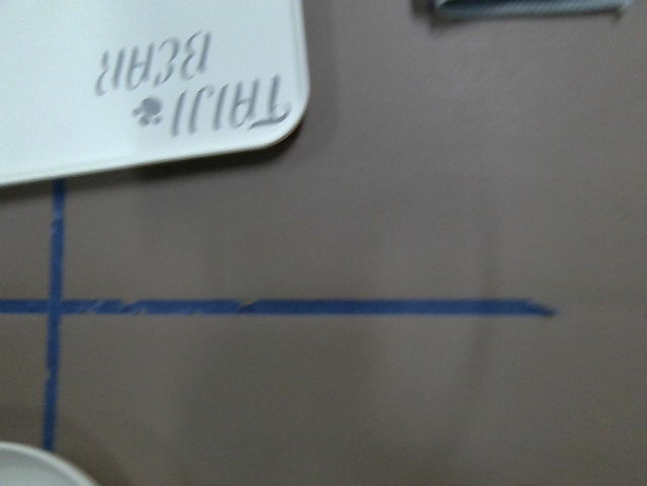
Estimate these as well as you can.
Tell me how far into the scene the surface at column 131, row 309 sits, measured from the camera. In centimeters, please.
30.7
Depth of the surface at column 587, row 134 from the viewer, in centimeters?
28.1
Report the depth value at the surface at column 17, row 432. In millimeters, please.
311
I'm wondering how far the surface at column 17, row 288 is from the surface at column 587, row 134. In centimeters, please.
38.1
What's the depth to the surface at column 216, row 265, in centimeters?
30.2
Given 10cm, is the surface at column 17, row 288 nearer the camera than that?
no
